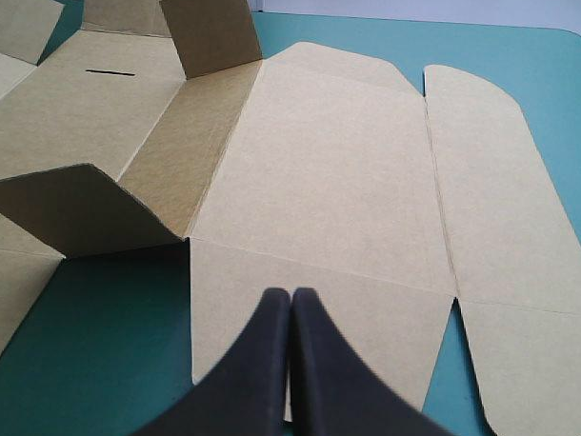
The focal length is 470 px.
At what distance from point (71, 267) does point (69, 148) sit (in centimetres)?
14.8

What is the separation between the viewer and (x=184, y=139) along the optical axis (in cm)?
44.0

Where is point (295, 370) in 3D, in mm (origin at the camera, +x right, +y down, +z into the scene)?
(1, 32, 99)

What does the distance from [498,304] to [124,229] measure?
0.830ft

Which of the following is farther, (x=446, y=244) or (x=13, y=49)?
(x=13, y=49)

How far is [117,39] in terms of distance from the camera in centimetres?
60.7

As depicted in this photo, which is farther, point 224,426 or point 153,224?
point 153,224

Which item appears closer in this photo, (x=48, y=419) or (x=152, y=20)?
(x=48, y=419)

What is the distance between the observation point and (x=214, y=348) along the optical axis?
0.290m

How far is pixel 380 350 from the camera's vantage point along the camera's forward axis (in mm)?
292

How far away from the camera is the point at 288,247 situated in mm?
352

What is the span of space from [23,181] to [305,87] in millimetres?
344

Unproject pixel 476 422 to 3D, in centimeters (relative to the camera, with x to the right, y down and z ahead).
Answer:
(10.2, 11.2, 26.7)

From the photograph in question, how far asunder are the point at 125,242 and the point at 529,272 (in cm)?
28.6

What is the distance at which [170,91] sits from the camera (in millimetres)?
513

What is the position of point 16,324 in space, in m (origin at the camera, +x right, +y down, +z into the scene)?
(-0.173, 0.067, 0.301)

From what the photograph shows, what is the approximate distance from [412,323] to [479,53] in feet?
1.457

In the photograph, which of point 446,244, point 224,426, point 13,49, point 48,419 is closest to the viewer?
point 224,426

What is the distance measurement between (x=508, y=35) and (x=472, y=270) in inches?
18.10

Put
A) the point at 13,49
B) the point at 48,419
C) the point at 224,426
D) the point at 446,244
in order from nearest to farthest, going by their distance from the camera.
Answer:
the point at 224,426, the point at 48,419, the point at 446,244, the point at 13,49

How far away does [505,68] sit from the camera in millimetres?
579

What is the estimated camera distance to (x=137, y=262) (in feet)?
1.122

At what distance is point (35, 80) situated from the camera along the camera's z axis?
52.3 centimetres
